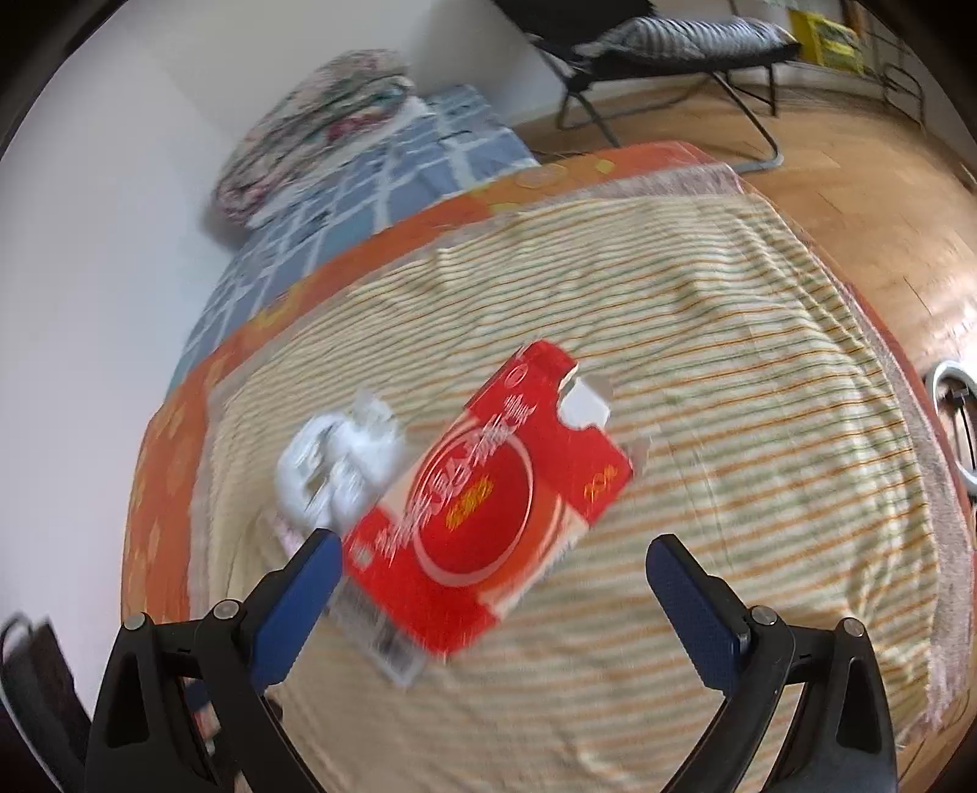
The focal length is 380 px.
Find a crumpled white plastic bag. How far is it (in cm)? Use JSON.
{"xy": [342, 458], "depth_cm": 19.3}
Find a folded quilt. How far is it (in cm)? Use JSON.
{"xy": [318, 122], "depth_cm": 74.3}
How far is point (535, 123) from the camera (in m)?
1.144
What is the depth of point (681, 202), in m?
0.248
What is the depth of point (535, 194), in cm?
34.6
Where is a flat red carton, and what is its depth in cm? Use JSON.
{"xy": [488, 519], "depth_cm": 16.5}
